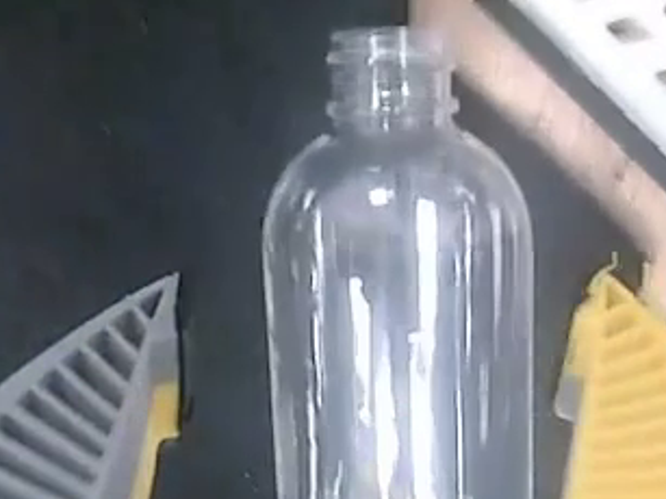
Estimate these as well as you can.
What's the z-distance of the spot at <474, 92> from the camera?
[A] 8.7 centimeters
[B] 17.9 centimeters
B
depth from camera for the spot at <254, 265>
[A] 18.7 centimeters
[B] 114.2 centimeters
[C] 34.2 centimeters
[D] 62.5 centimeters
A
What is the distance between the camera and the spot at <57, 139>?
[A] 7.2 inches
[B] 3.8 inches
A
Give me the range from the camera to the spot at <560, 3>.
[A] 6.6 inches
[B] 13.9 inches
A
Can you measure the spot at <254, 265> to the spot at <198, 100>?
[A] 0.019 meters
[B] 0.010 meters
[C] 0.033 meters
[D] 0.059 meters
C
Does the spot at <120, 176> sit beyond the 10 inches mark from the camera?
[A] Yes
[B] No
B
